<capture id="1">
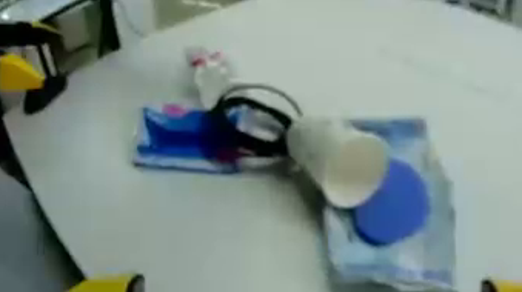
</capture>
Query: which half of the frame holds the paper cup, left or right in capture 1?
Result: Right
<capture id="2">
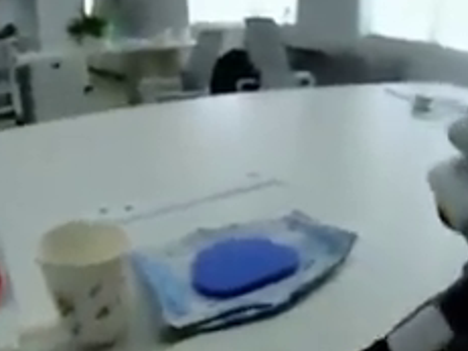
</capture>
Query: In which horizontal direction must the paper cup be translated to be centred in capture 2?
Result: Right
